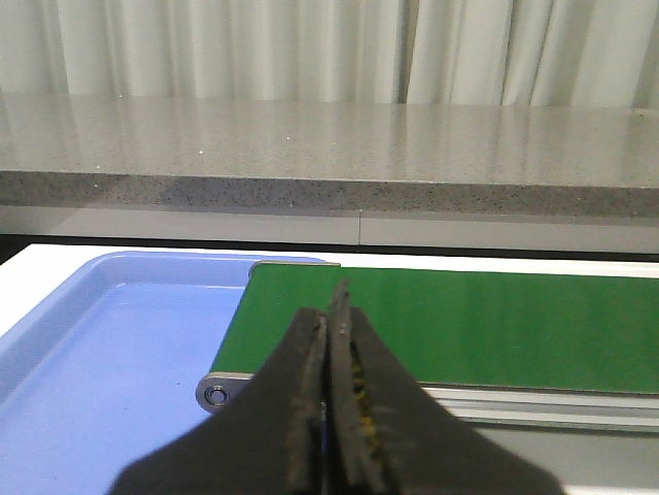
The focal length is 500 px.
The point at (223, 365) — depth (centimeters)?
31.2cm or so.
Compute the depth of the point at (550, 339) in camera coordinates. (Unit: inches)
13.7in from the camera.
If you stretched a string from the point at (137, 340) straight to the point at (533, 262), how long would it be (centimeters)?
Approximately 45.2cm.
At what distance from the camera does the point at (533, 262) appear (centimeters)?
The point at (533, 262) sits about 61.4cm away.
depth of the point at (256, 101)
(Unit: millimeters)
1188mm.
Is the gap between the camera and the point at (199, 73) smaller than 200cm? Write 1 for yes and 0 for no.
1
